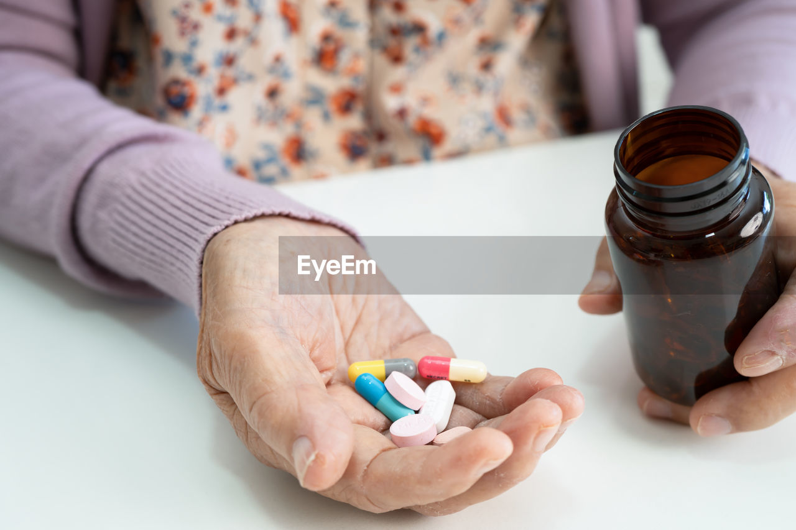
Operator: What is the longest measurement of the yellow capsule at <382, 368> (cm)? Answer in a sentence.
Robot: The physical length of the yellow capsule at <382, 368> comes to roughly 2 cm.
Operator: Tell me if the brown glass medicine bottle at <688, 247> would slide into a 9 cm opening without touching the sides. Yes or no?
Robot: Yes
Operator: In terms of distance to the camera, which is greater: the brown glass medicine bottle at <688, 247> or the yellow capsule at <382, 368>? Answer in a sentence.
Robot: Depth comparison of the brown glass medicine bottle at <688, 247> and the yellow capsule at <382, 368>: the farther is the yellow capsule.
